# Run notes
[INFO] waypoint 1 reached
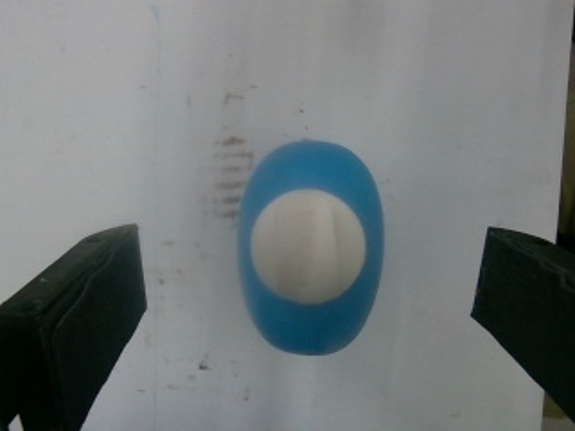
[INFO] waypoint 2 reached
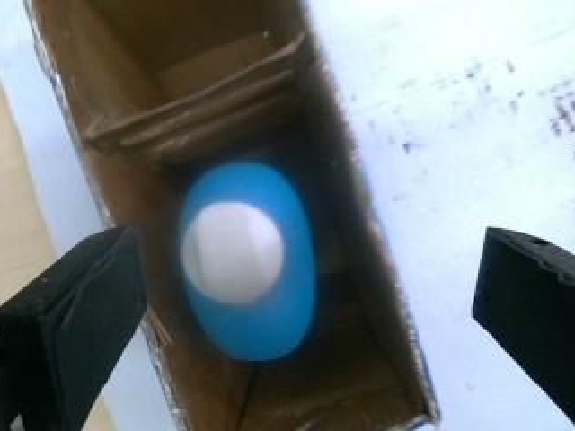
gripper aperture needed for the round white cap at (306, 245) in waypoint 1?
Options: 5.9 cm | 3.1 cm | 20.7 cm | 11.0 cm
3.1 cm
